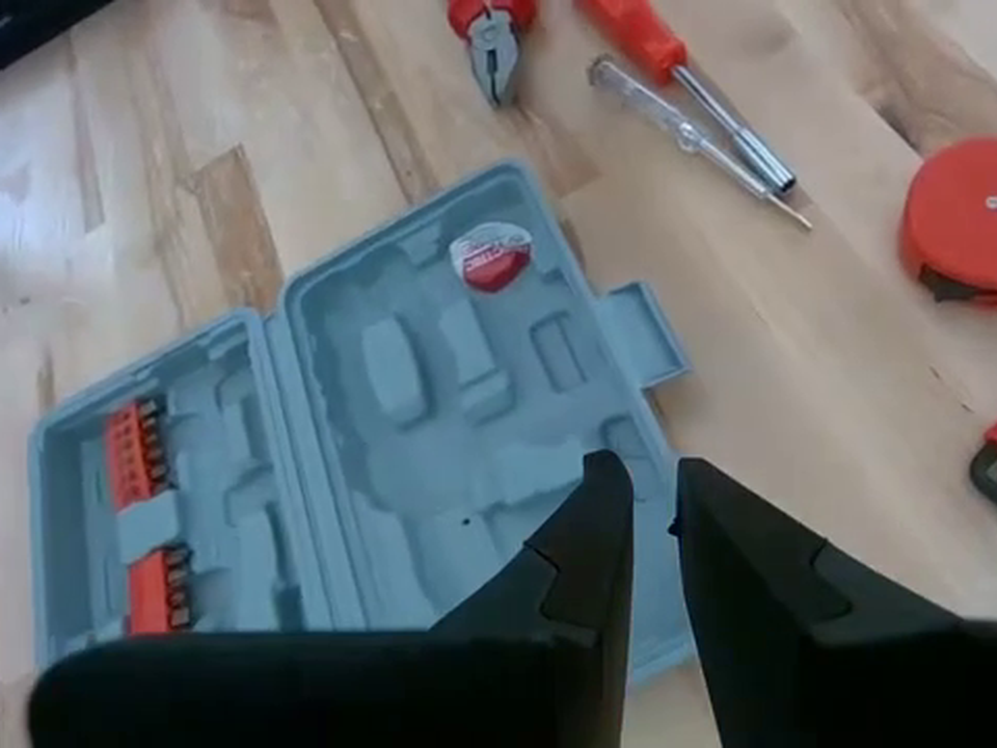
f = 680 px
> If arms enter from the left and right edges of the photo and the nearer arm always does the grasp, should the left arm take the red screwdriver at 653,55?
no
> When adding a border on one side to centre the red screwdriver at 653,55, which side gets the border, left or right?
right
